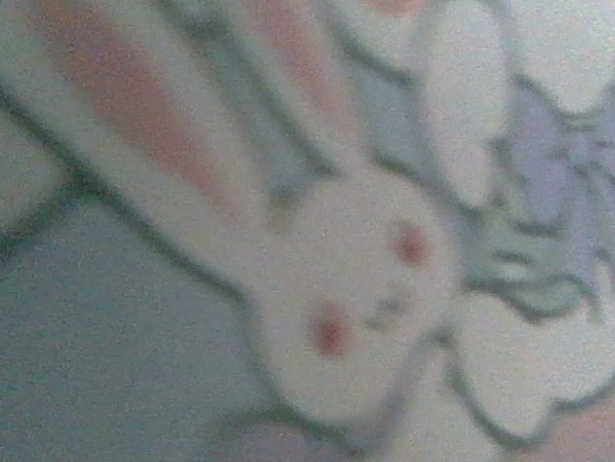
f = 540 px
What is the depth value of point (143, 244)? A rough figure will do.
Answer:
34 millimeters.
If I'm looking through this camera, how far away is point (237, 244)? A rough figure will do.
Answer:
37 millimeters.
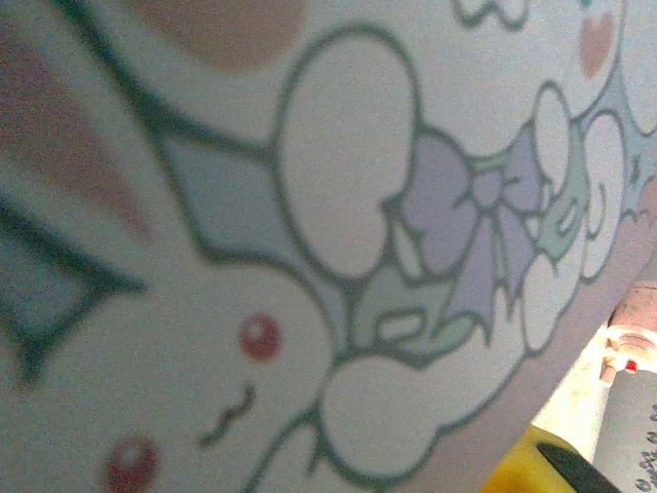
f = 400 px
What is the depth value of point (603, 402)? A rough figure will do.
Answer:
462 millimeters.
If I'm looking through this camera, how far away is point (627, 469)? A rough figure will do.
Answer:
500 millimeters.
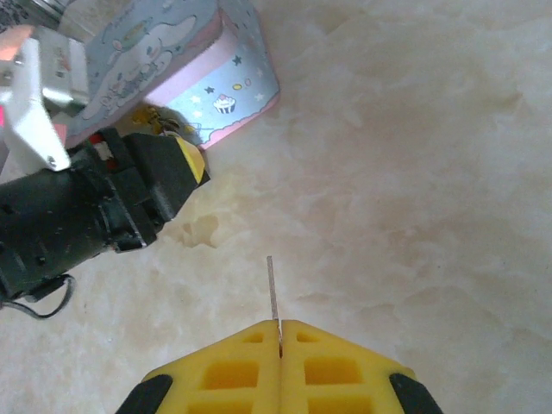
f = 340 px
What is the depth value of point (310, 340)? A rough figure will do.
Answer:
79 millimeters.
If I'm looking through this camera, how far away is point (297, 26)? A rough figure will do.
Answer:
282 millimeters.
